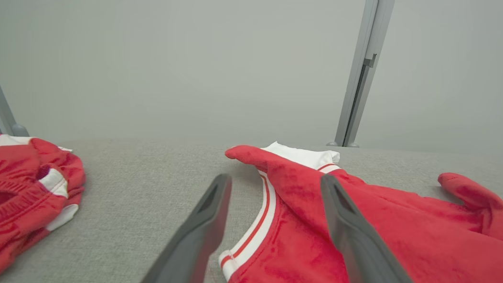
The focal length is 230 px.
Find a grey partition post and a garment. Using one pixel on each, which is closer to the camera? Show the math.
Grey partition post: pixel (373, 32), depth ≈ 58.1 cm
Garment: pixel (500, 277), depth ≈ 17.0 cm
Depths: 17.0 < 58.1
Answer: garment
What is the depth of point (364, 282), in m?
0.06
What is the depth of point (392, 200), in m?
0.26
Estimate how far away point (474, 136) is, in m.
0.74
